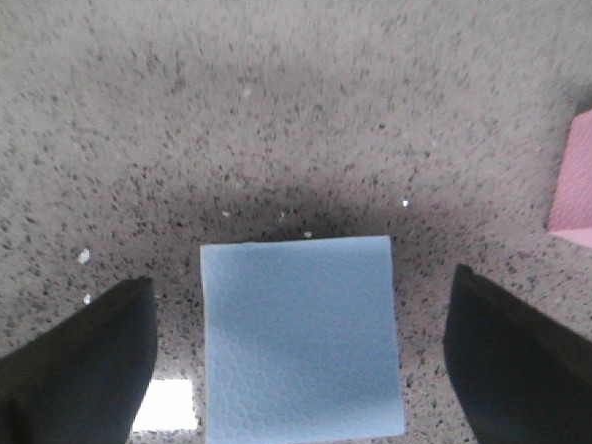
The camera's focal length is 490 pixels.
Is the gap between the camera and pixel [79, 213] smaller than 40 centimetres? Return a boolean.
Answer:
True
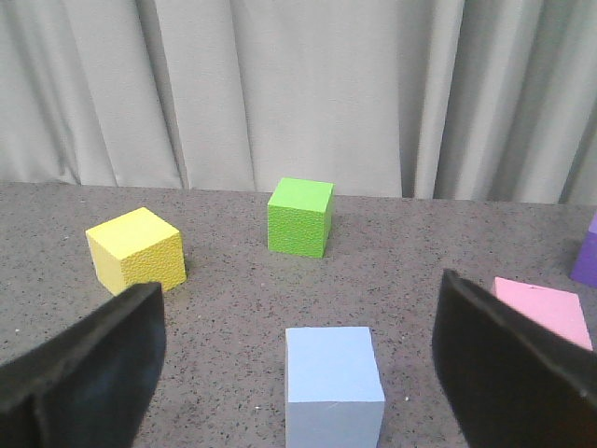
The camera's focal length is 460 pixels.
Is the gap between the camera and pixel [458, 111] smaller than 30 centimetres? Return a boolean.
Answer:
False
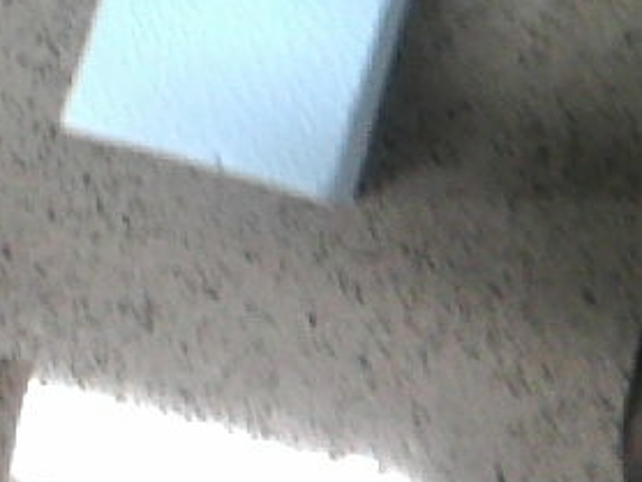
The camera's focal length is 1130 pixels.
Is the gap between the camera and pixel [10, 77] smaller than 20 centimetres? Return a boolean.
Answer:
False
